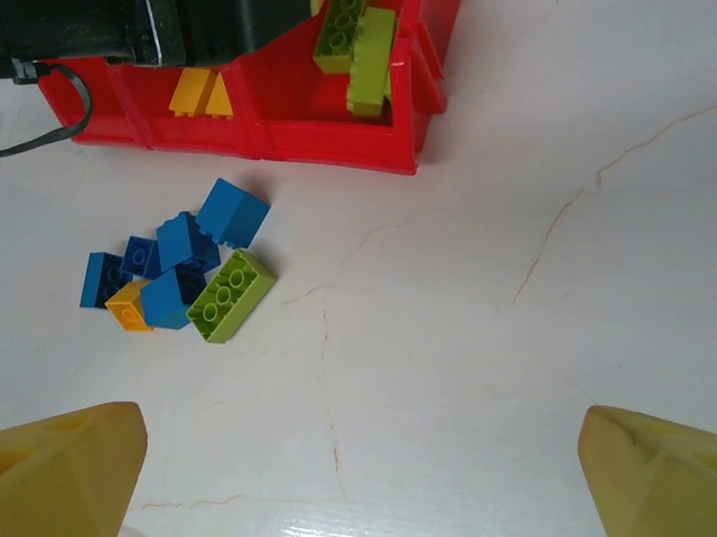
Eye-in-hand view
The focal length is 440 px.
<question>Is the green lego located at (242,282) closer to the image's right edge than to its left edge?</question>
<answer>no</answer>
<question>Were the green lego located at (242,282) and the yellow lego located at (126,304) swapped, would the camera then see the green lego located at (242,282) to the left or right of the yellow lego located at (126,304)?</question>
<answer>left</answer>
<question>If this photo were printed and then turned round through a half circle, which side would the yellow lego located at (126,304) be on, right or left?</question>
<answer>right</answer>
<question>Sweeping a ruler's edge top-to-bottom across the picture, which object does it meet first, the green lego located at (242,282) or the lime green brick located at (376,25)?</question>
<answer>the lime green brick</answer>
